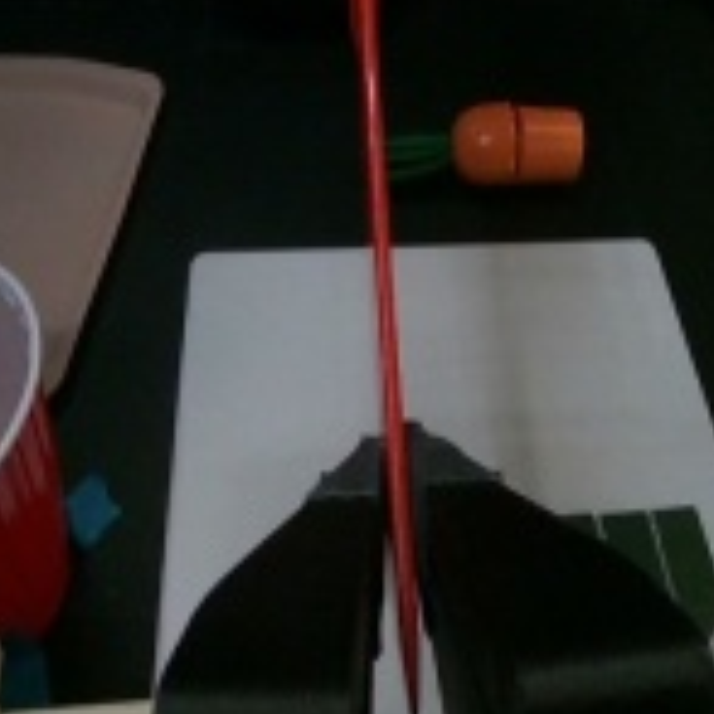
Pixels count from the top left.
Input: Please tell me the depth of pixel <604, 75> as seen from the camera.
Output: 51.2 centimeters.
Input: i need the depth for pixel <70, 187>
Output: 46.0 centimeters.
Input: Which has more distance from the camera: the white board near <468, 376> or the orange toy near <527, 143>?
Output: The orange toy.
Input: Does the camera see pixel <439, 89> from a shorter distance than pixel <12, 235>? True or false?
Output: False.
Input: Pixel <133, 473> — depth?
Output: 35.1 centimeters.
